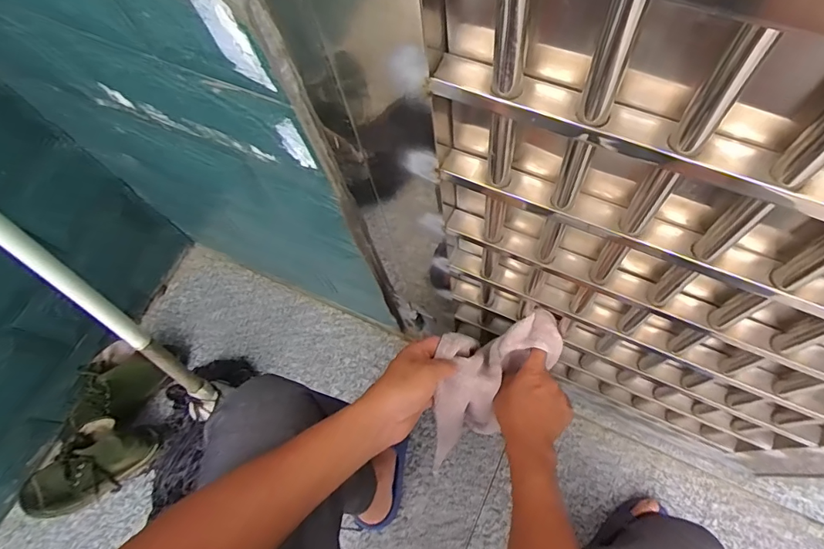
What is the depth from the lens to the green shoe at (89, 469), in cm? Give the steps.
Edges: (30, 516), (143, 426)
Physical size across the line of sight ≈ 26.2 cm
Apparent size = √((143 − 30)² + (516 − 426)²) = 144 px
Focal length ≈ 480 px
Distance from the camera = focal length × physical size ÷ apparent size = 480 × 26.2 ÷ 144 = 87.3 cm
